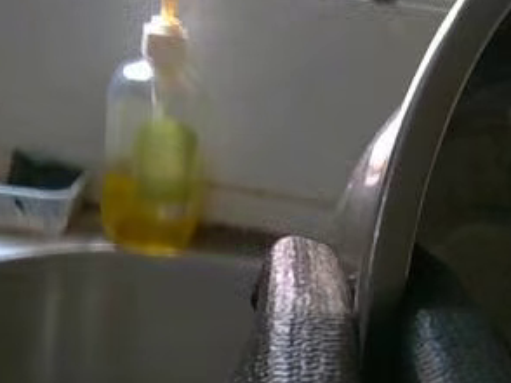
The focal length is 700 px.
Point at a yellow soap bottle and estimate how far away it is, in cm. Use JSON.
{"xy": [153, 194], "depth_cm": 48.9}
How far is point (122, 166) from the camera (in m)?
0.495
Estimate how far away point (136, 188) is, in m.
0.491
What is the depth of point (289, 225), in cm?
55.4
